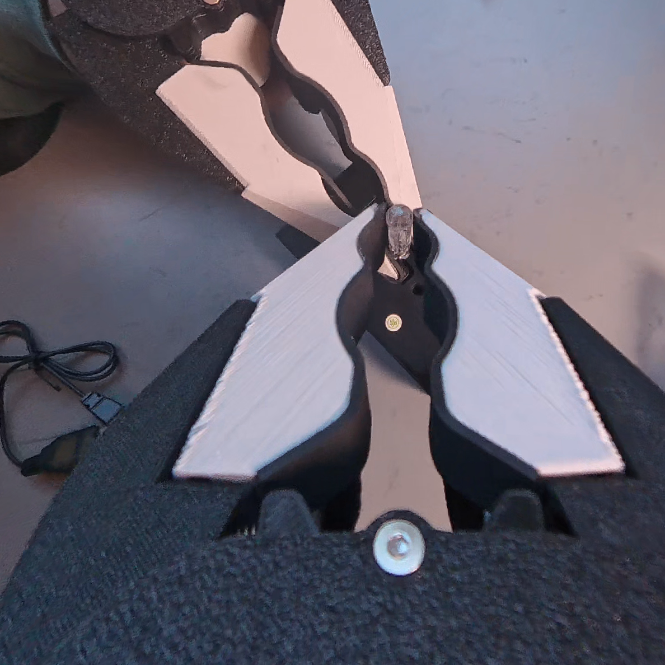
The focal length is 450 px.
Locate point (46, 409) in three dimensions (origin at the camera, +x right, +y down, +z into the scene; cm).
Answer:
(-13.8, 3.3, 26.0)

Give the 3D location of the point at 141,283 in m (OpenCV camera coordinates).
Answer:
(-0.099, -0.030, 0.258)

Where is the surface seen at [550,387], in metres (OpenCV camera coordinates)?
(0.037, 0.009, 0.074)

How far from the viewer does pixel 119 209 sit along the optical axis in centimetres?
26.8

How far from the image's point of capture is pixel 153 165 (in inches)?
10.50

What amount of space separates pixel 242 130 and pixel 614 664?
0.504 feet

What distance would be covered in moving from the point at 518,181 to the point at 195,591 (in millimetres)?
217

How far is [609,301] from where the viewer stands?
0.635 feet

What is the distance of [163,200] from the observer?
10.31 inches

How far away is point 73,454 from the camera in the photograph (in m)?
0.242

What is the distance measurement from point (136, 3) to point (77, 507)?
0.140m

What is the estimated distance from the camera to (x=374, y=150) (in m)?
0.152

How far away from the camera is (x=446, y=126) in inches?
8.84

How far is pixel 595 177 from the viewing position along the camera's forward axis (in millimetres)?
201

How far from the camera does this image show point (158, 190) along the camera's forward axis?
26.4cm
